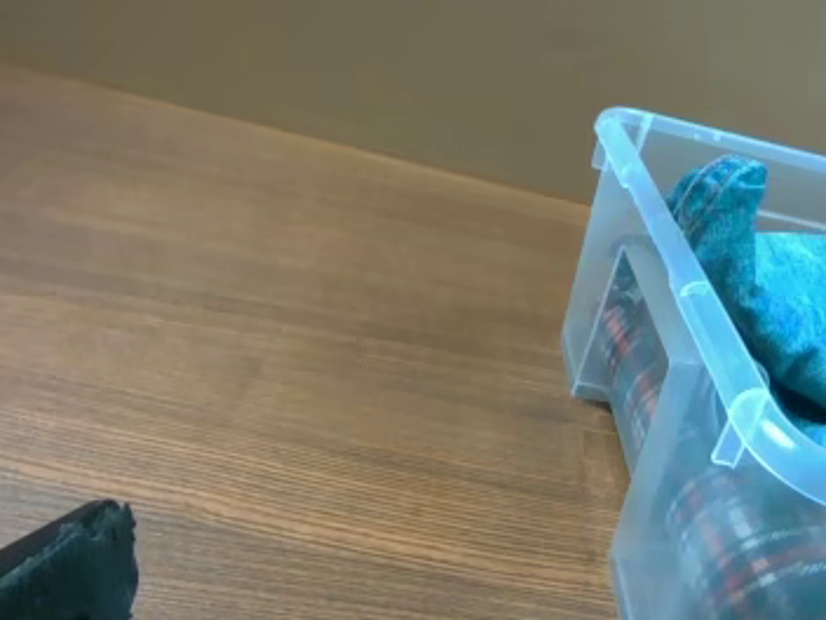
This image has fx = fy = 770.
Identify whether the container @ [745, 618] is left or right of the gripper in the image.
right
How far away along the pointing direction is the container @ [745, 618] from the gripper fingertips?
3.4 in
